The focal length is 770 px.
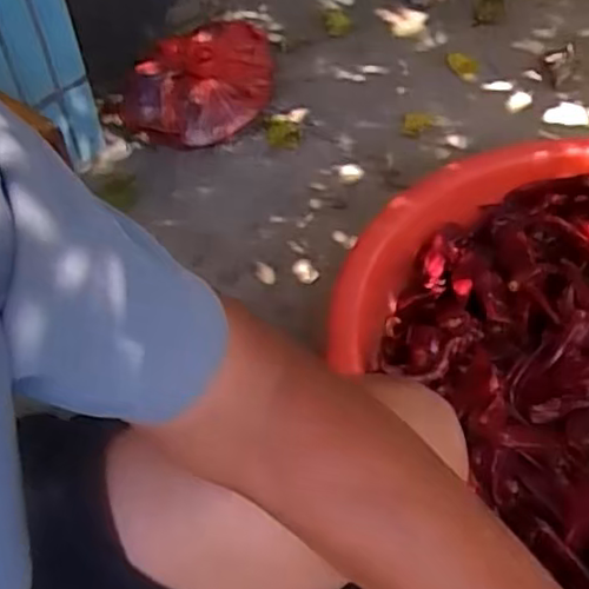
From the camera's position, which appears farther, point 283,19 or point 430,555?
point 283,19

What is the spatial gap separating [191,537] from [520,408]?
1.318 ft

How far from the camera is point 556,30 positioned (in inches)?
53.80

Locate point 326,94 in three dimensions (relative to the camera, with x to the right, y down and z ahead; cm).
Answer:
(5.6, -34.2, 131.2)

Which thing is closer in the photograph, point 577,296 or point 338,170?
point 577,296

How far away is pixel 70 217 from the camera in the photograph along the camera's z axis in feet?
0.924

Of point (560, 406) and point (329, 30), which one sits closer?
point (560, 406)

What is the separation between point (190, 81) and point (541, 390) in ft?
2.546

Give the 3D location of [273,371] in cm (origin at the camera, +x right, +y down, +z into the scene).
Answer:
(-0.9, 3.3, 33.7)

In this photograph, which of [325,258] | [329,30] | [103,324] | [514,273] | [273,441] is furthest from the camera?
[329,30]

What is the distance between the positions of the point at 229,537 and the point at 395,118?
948mm

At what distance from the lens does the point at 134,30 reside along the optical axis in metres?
1.282

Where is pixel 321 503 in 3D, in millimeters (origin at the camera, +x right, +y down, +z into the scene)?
(11, 86, 321)

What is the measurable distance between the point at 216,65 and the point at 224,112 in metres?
0.080

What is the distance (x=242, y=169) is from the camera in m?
1.233

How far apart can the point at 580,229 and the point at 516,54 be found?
2.032ft

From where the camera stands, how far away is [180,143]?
123.7cm

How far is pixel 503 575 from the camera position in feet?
0.947

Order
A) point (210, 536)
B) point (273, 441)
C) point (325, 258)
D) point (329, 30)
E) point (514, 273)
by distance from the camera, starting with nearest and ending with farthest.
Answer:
1. point (273, 441)
2. point (210, 536)
3. point (514, 273)
4. point (325, 258)
5. point (329, 30)

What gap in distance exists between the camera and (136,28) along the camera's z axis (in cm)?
128.0

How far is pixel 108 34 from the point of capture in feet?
4.241

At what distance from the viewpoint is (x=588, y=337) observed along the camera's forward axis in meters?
0.736

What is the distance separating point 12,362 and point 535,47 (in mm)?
1275
